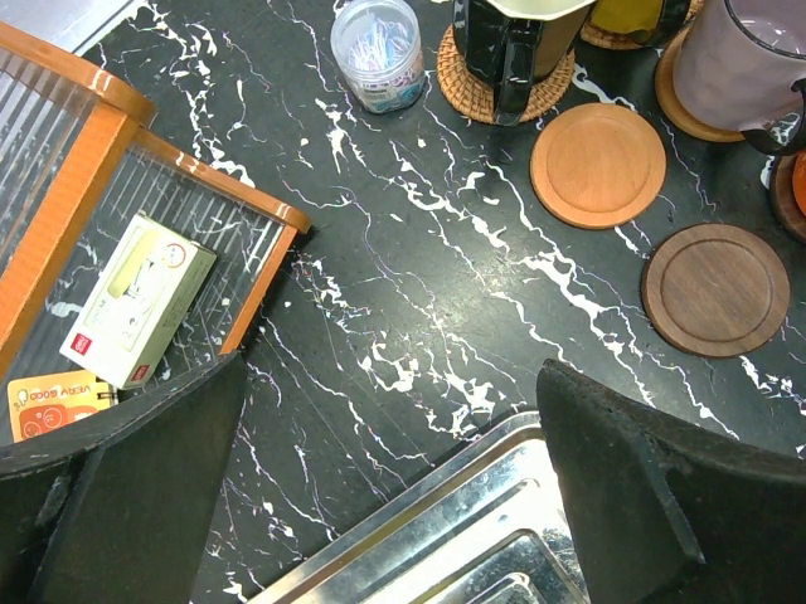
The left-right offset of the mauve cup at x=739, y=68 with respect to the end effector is 7.6 inches right.
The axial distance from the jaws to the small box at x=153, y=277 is 5.8 inches.
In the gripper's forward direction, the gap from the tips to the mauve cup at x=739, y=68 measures 7.6 inches.
